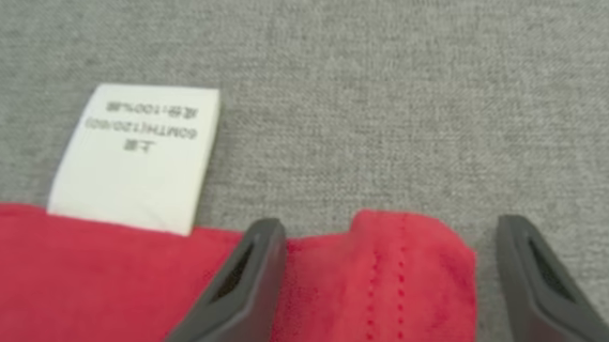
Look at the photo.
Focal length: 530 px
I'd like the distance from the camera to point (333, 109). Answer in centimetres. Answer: Approximately 12.2 cm
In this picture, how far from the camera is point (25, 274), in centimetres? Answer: Approximately 10.3 cm
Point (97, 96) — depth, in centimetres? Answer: Approximately 12.2 cm
